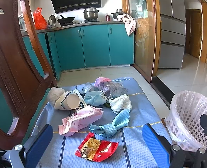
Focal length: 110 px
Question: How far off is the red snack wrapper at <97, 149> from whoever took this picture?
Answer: Relative to the camera, the red snack wrapper at <97, 149> sits at a depth of 213 mm.

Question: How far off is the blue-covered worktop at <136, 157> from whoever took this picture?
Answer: Relative to the camera, the blue-covered worktop at <136, 157> sits at a depth of 202 mm.

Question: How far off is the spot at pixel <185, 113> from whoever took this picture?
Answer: Relative to the camera, the spot at pixel <185, 113> sits at a depth of 352 mm.

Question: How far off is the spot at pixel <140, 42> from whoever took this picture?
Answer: Relative to the camera, the spot at pixel <140, 42> sits at a depth of 1488 mm.

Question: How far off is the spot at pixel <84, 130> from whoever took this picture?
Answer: Relative to the camera, the spot at pixel <84, 130> sits at a depth of 288 mm.

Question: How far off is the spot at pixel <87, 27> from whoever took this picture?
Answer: Relative to the camera, the spot at pixel <87, 27> sits at a depth of 1477 mm.

